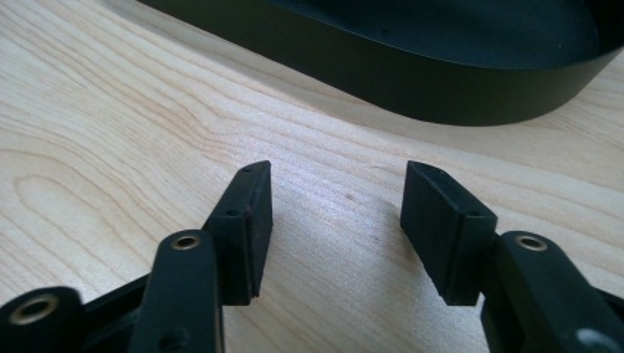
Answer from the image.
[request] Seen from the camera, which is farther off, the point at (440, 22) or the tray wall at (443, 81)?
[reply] the point at (440, 22)
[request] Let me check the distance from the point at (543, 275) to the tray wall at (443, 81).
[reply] 0.076 meters
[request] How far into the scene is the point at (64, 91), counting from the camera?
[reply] 0.140 meters
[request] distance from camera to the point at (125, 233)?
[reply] 0.107 meters
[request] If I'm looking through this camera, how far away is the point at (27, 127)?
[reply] 0.130 meters
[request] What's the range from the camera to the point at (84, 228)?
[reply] 0.108 meters
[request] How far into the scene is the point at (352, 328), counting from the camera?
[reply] 0.093 meters
